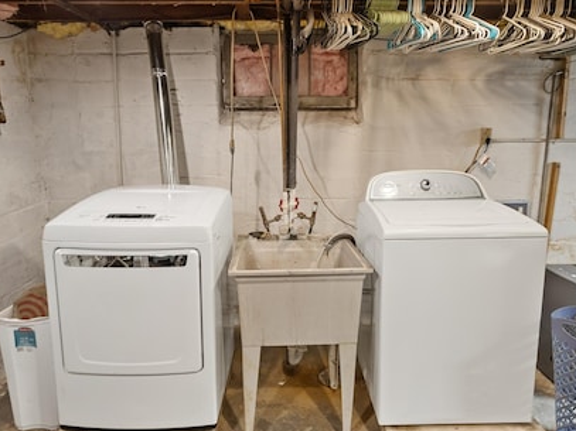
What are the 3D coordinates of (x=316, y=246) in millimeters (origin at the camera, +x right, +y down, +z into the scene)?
(153, 164, 2447)

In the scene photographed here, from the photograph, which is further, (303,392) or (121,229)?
(303,392)

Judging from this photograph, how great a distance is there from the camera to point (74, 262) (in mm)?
1902

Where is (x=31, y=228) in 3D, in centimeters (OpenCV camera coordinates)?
(-160, 8, 287)

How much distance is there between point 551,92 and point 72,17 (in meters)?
2.97

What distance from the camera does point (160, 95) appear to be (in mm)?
2593

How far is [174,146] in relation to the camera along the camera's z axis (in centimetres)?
269

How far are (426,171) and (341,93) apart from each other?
77 cm

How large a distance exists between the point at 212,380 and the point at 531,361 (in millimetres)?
1430

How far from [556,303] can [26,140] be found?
3.28 metres

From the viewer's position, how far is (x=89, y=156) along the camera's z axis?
297cm

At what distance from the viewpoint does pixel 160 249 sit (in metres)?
1.87

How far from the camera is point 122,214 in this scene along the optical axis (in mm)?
1995

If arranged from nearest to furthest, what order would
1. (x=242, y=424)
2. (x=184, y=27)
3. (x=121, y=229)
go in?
(x=121, y=229) < (x=242, y=424) < (x=184, y=27)

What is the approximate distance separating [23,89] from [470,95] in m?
2.79

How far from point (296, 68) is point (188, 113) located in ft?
2.70

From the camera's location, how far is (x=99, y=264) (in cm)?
190

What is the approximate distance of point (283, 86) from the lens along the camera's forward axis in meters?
2.50

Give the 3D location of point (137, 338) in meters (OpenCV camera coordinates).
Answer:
(-0.64, 0.52, 1.97)

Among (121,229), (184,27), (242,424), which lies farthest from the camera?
(184,27)

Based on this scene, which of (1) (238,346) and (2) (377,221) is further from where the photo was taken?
(1) (238,346)

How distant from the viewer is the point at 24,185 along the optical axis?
2.80 meters

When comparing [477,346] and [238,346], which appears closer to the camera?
[477,346]
